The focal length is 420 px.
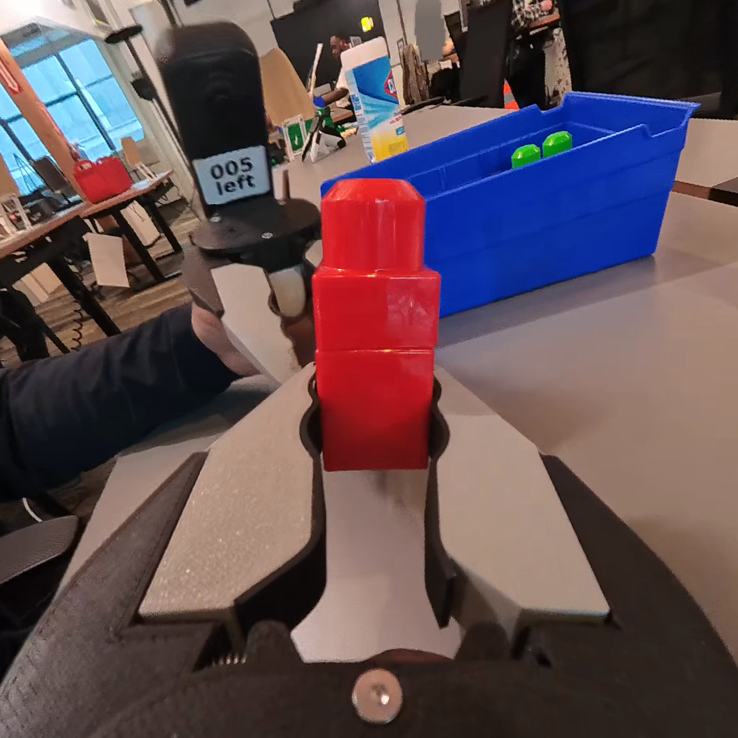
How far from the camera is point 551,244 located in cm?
34.1

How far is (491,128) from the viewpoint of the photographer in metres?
0.473

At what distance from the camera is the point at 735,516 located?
0.552ft

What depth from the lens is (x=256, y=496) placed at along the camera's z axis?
3.17 inches

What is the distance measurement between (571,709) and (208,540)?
59mm

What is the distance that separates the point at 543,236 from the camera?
336 millimetres

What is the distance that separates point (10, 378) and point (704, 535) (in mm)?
472

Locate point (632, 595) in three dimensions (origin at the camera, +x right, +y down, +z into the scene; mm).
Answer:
(41, 36, 61)

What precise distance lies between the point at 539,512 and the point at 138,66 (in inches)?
260.26

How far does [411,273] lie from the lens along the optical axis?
0.342 feet

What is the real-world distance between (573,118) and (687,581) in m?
0.466

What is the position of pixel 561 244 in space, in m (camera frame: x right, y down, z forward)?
(0.154, -0.096, 0.342)

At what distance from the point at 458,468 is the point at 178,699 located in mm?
62

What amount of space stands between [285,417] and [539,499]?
2.41 inches

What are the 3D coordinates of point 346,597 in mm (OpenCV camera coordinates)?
(-10, 111, 193)

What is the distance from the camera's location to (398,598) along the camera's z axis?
0.185m

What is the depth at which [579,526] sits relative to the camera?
0.073 meters

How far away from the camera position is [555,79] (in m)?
3.950
